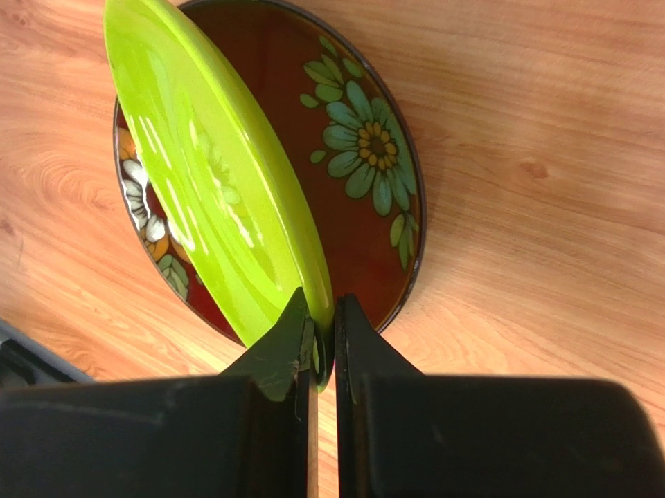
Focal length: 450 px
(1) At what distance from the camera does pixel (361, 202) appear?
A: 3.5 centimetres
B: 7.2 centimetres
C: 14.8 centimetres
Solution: C
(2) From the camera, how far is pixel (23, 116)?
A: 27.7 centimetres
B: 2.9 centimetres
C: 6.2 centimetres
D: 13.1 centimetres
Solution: A
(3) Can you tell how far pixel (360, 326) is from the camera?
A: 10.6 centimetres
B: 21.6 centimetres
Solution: A
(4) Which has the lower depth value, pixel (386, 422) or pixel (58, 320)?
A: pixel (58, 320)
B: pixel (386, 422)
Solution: B
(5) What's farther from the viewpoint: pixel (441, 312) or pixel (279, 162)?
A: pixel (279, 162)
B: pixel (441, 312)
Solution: B
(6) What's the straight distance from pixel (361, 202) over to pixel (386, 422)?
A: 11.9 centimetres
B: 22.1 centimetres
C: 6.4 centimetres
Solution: A
